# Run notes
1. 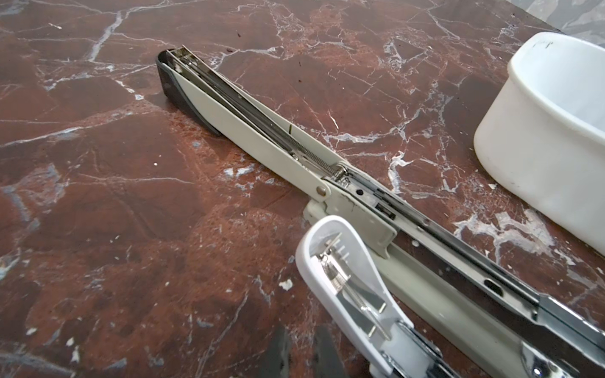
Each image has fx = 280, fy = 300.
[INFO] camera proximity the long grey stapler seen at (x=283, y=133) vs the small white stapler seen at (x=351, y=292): small white stapler
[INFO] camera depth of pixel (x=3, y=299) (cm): 12
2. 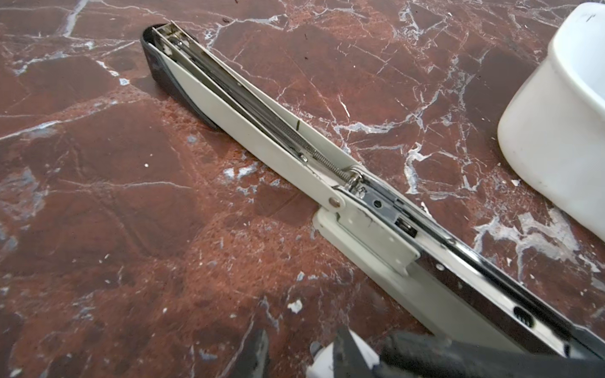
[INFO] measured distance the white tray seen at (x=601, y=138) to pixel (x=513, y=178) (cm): 5
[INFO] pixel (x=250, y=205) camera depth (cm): 15
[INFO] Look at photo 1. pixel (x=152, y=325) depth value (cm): 12
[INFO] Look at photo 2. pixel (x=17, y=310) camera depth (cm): 11
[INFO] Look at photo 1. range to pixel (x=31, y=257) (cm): 13
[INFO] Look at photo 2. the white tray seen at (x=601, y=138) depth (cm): 14
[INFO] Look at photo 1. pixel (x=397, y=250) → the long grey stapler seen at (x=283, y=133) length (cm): 9
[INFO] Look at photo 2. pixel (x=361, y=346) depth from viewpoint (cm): 11
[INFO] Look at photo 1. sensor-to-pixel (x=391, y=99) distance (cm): 26
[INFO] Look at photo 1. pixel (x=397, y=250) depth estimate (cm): 14
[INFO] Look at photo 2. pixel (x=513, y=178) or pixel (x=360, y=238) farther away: pixel (x=513, y=178)
